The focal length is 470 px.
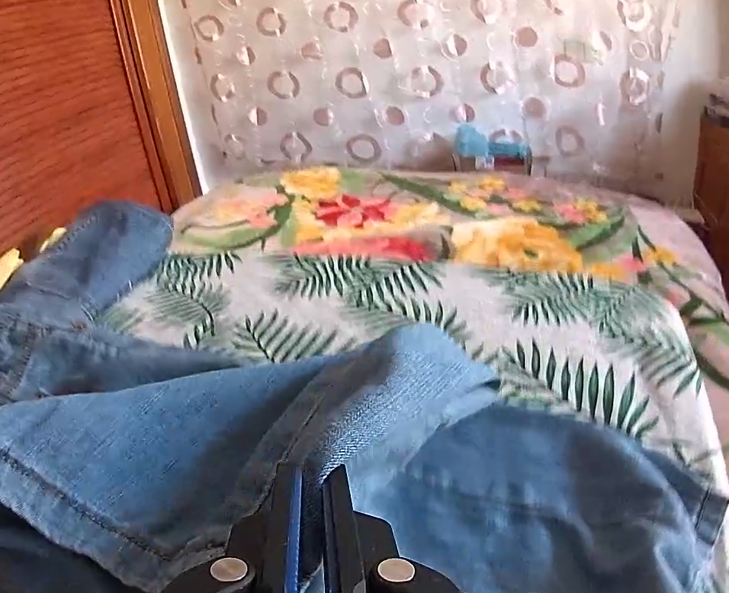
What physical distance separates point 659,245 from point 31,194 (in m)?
1.545

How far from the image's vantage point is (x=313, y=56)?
6.379ft

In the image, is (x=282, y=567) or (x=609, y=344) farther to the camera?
(x=609, y=344)

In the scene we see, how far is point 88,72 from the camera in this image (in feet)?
3.177

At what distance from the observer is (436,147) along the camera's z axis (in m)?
2.089

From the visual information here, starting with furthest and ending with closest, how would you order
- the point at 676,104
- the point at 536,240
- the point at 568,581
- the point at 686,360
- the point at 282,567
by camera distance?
the point at 676,104, the point at 536,240, the point at 686,360, the point at 568,581, the point at 282,567

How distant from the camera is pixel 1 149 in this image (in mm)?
743

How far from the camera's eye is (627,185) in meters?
1.902

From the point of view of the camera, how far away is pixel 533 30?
1682 mm

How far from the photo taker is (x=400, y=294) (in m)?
0.335

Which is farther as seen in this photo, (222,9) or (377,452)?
(222,9)

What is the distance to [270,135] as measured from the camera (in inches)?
86.89

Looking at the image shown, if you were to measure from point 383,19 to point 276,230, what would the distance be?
1212mm

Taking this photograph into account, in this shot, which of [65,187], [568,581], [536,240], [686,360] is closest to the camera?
[568,581]

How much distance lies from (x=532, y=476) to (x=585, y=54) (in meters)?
2.042

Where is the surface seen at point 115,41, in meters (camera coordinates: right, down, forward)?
(-0.653, -0.738, 1.047)

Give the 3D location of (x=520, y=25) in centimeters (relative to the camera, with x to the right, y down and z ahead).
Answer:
(67.7, -115.0, 168.6)

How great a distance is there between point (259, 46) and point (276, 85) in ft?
0.680

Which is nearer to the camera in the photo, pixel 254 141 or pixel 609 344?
pixel 609 344

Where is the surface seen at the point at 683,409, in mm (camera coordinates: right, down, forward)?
(180, 55, 215)

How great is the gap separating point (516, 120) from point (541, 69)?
0.272m

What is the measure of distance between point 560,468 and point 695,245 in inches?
51.63

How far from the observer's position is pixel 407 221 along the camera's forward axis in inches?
49.82
